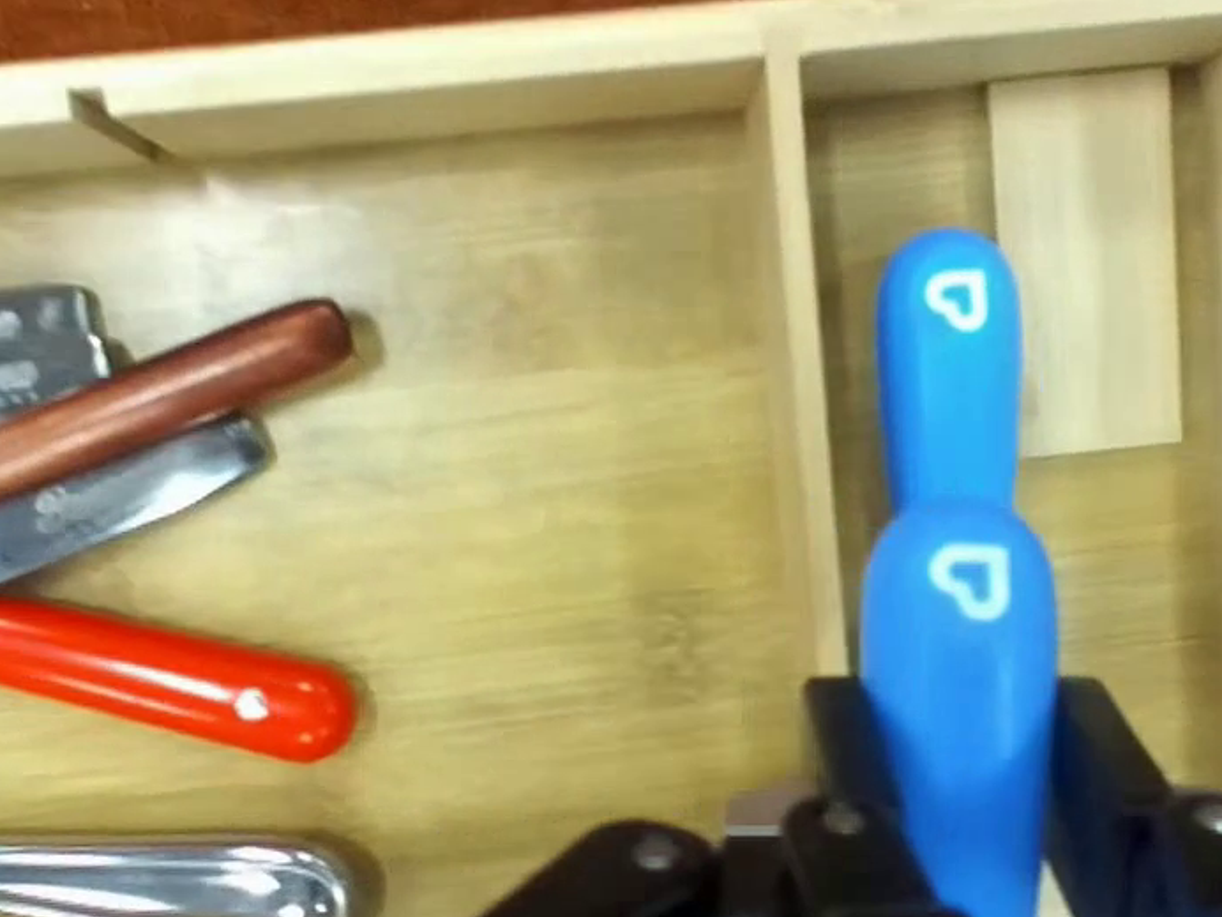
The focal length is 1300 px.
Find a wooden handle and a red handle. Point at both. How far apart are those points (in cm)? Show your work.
Wooden handle: pixel (39, 444), depth: about 21.5 cm
Red handle: pixel (131, 670), depth: about 23.0 cm
Offset in the image plane: about 3.9 cm
Depth offset = 23.0 - 21.5 = 1.5 cm
Total distance = sqrt(offset in the image plane^2 + depth offset^2) = sqrt(3.9^2 + 1.5^2) = 4.2 cm
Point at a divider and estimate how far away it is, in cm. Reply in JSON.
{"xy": [790, 377], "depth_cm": 20.5}
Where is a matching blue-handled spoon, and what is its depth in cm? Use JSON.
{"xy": [950, 366], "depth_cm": 20.0}
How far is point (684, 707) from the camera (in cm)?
25.0
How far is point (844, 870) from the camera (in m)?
0.118
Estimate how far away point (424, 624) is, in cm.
24.5
